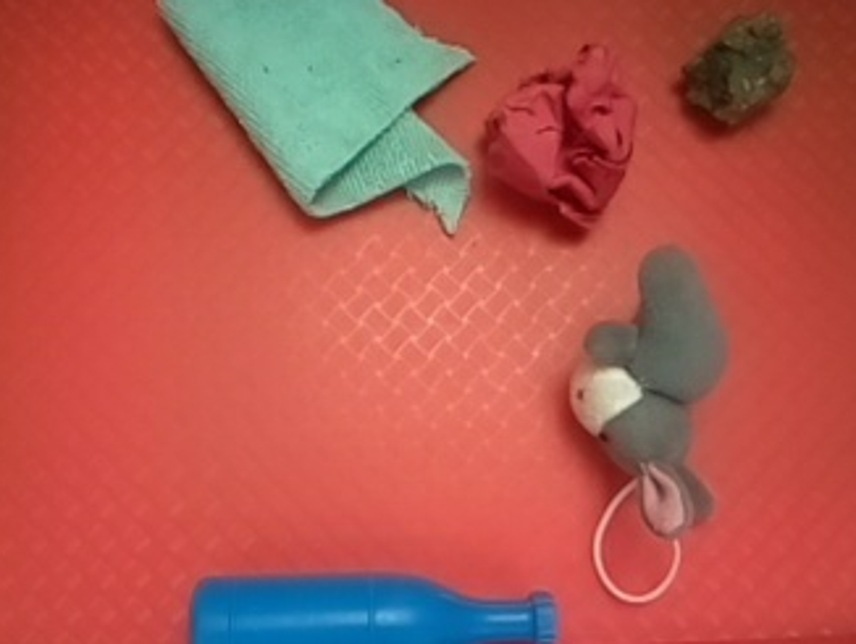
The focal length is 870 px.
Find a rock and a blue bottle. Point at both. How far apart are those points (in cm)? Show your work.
Rock: at (739, 67), depth ≈ 28.7 cm
Blue bottle: at (353, 629), depth ≈ 25.2 cm
Difference in the image plane ≈ 22.3 cm
Depth difference = 28.7 - 25.2 = 3.5 cm
Straight-line distance = √(difference in the image plane² + depth difference²) = √(22.3² + 3.5²) = 22.6 cm
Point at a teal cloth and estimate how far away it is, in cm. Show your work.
Location: (308, 77)
Edge pixels: (255, 144), (417, 26)
Apparent size = √((417 - 255)² + (144 - 26)²) = 200 px
Physical size ≈ 7.2 cm
Depth = focal length × physical size / apparent size = 870 × 7.2 / 200 = 31.3 cm
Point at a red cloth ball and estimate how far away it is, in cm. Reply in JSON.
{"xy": [563, 132], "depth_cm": 26.8}
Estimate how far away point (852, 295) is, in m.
0.302
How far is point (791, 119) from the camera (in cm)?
30.8
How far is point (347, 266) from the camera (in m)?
0.295
